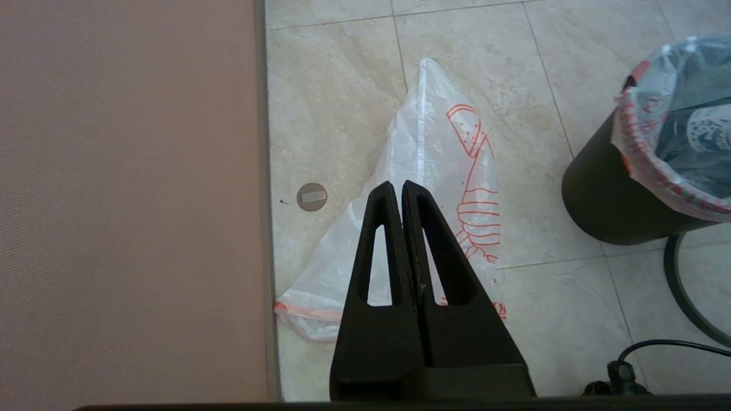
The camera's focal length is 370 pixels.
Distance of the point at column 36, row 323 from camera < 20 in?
Yes.
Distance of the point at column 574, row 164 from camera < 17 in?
No.
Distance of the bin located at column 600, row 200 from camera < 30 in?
Yes.
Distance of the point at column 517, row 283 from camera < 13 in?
No.
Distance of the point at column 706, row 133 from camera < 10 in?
No.
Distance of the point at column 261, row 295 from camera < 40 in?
Yes.
